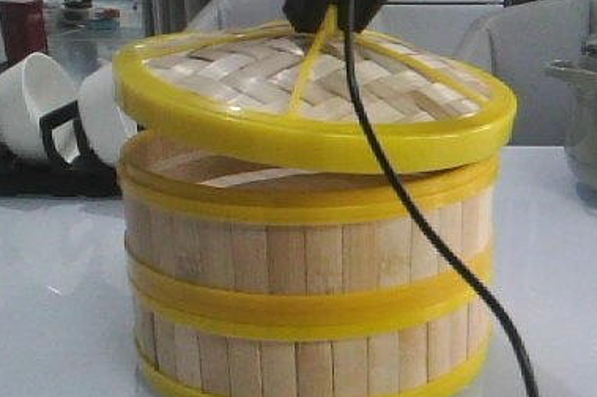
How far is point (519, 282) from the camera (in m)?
0.58
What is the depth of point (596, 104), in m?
0.70
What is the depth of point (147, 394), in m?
0.44
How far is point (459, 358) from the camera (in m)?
0.43
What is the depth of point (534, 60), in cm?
108.9
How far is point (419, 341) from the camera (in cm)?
40.2
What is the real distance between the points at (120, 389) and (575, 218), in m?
0.45
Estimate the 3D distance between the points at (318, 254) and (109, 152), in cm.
45.4
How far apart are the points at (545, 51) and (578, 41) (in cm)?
5.5
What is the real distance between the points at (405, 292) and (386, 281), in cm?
1.2
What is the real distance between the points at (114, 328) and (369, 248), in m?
0.23
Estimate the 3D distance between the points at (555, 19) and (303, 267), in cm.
88.8
